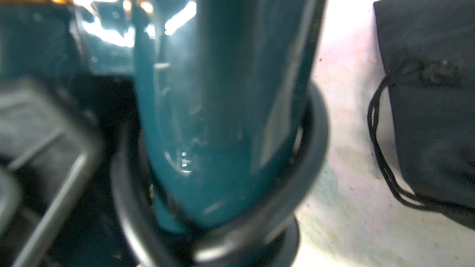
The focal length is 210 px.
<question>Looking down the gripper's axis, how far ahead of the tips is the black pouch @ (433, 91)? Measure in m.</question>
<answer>It's 0.06 m.</answer>
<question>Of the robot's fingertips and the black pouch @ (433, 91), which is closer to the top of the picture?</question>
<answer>The black pouch @ (433, 91) is nearer the top of the picture than the robot's fingertips.</answer>
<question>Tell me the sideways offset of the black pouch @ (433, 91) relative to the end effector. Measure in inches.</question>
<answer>About 5 in to the right.</answer>
